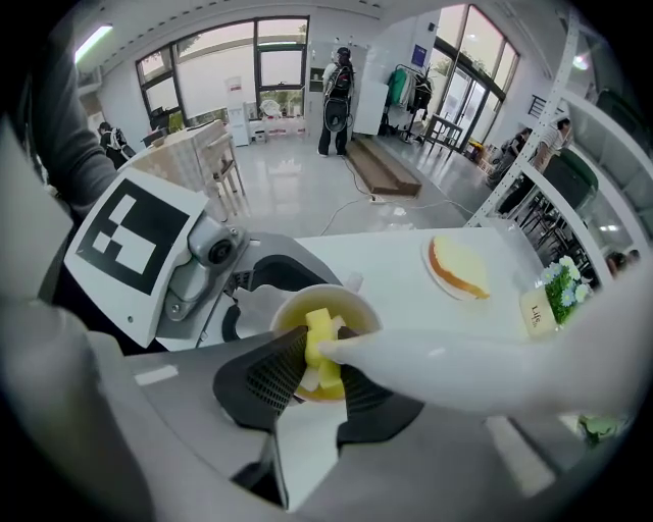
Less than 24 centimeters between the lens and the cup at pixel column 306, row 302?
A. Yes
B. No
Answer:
A. Yes
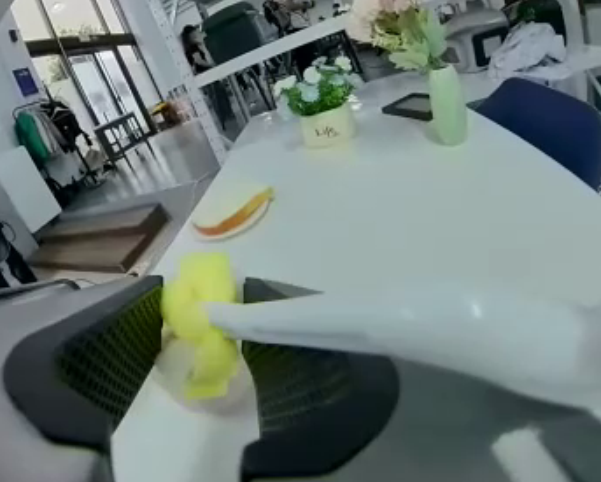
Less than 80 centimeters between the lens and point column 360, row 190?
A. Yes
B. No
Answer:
A. Yes
